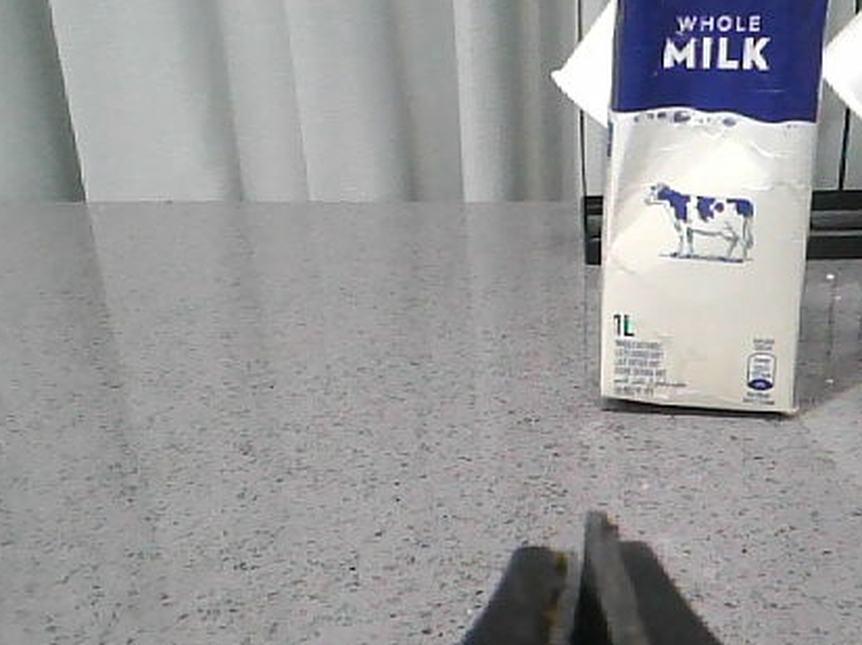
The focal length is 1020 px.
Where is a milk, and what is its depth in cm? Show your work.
Location: (710, 186)
Edges: (608, 154), (812, 172)
Apparent size = √((812 − 608)² + (172 − 154)²) = 205 px
Actual size ≈ 7.1 cm
Distance from the camera = focal length × actual size / apparent size = 1020 × 7.1 / 205 = 35.3 cm
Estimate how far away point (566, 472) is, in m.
0.351
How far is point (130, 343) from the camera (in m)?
0.485
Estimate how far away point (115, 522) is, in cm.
32.4
